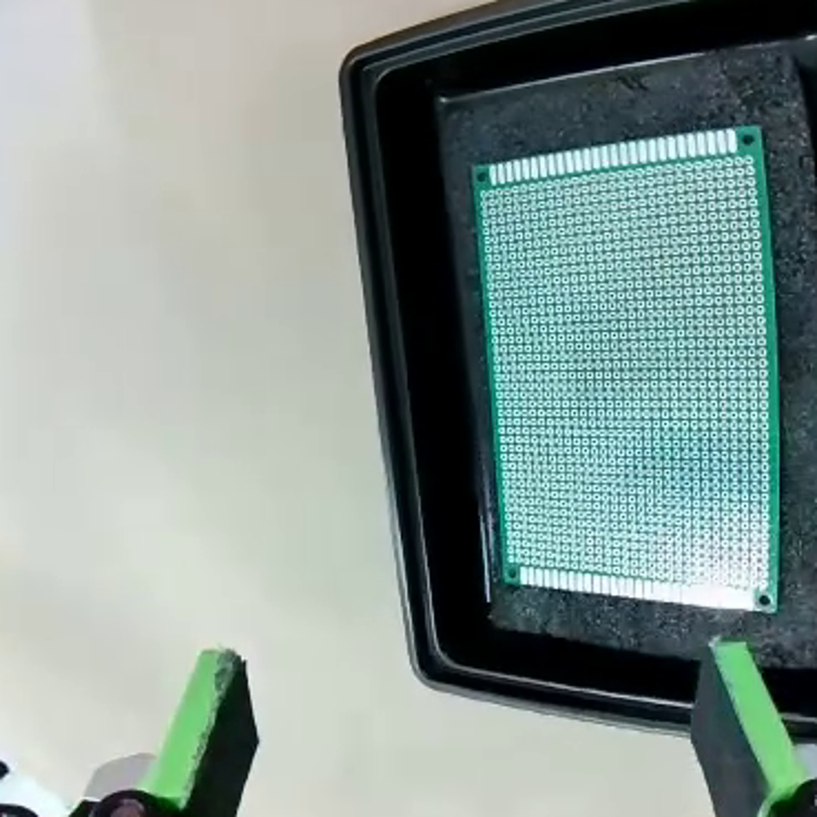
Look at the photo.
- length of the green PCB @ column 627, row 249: 12.0 cm
